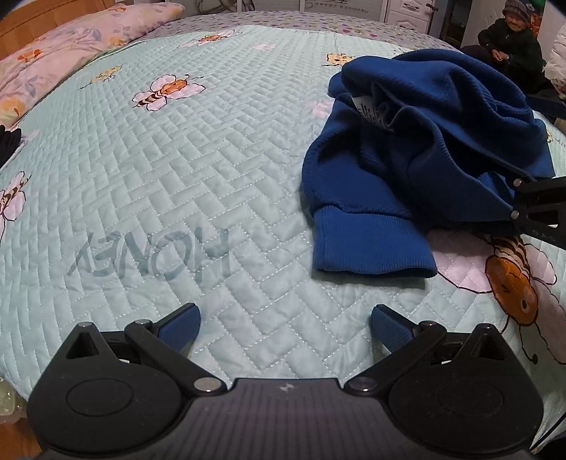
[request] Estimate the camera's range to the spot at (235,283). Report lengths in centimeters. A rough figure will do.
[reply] Roughly 16 cm
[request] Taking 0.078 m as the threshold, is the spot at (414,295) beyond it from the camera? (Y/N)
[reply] Y
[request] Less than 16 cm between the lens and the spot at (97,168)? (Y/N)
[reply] N
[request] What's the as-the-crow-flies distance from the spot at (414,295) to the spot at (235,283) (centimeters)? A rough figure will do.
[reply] Roughly 11 cm
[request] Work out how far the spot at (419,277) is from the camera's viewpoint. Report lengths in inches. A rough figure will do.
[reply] Roughly 6 in
